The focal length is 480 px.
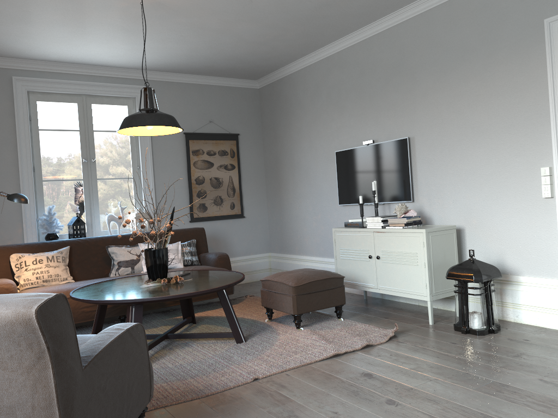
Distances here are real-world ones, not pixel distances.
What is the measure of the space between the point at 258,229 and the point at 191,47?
2627 millimetres

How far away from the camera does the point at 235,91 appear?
21.4 feet

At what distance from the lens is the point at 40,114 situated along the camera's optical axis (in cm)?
527

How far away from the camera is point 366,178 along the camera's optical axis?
4993 millimetres

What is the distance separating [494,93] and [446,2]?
94 centimetres

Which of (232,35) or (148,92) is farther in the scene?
(232,35)

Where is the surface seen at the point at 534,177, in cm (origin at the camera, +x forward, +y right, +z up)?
(356, 189, 21)

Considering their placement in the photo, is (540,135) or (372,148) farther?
(372,148)

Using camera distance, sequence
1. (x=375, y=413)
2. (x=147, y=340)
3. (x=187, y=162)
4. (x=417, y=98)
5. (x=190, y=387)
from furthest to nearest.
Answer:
1. (x=187, y=162)
2. (x=417, y=98)
3. (x=147, y=340)
4. (x=190, y=387)
5. (x=375, y=413)

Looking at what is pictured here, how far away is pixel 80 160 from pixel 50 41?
1356 mm

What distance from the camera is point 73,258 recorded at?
476 centimetres

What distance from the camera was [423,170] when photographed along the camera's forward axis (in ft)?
14.5

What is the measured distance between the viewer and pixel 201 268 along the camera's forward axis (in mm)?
4875

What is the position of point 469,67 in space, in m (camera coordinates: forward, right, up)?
(3.96, 1.56, 1.14)

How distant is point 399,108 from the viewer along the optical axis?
15.1 ft

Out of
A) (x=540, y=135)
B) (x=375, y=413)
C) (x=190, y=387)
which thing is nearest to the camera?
(x=375, y=413)

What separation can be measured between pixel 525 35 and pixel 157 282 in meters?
3.29

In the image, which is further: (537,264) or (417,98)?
(417,98)

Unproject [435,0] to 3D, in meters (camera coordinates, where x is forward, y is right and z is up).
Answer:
(4.15, 1.35, 1.77)

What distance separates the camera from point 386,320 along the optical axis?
13.2 ft

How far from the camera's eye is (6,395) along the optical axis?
1.58m

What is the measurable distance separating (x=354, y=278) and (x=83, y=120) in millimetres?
3511

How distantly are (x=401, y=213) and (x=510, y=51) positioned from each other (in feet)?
4.91
